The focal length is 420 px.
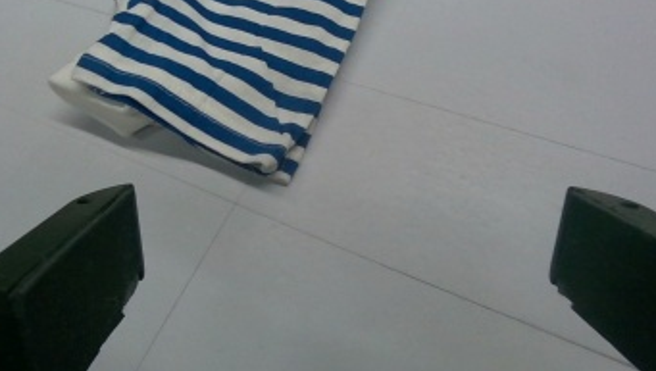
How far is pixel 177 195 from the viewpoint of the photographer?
0.209 meters

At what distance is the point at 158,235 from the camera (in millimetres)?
199

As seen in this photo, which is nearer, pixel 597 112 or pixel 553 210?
pixel 553 210

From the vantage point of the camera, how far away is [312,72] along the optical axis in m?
0.226

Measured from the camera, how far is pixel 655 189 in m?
0.198

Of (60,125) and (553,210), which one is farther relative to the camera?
(60,125)

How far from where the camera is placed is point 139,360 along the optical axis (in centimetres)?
17.3

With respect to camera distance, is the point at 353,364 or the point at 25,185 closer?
the point at 353,364

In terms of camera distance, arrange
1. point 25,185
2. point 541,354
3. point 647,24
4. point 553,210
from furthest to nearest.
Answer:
point 647,24, point 25,185, point 553,210, point 541,354

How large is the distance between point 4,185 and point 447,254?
233 mm

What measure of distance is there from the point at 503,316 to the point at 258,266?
4.13 inches

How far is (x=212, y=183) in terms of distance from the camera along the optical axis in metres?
0.212

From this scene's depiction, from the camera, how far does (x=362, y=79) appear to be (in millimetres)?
239

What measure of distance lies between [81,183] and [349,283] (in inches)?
5.93

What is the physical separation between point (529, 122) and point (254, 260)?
155 mm

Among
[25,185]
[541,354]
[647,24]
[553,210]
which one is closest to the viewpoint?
[541,354]

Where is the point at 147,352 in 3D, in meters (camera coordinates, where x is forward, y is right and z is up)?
(0.174, -0.077, -0.071)

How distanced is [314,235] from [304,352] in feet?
0.167

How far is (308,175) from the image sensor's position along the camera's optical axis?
0.211 metres

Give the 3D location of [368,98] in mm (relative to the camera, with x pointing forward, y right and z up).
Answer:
(232, 22, 48)

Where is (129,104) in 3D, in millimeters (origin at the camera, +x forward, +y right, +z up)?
(201, -99, 40)

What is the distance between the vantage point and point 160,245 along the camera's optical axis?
197 mm

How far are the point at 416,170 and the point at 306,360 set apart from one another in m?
0.102
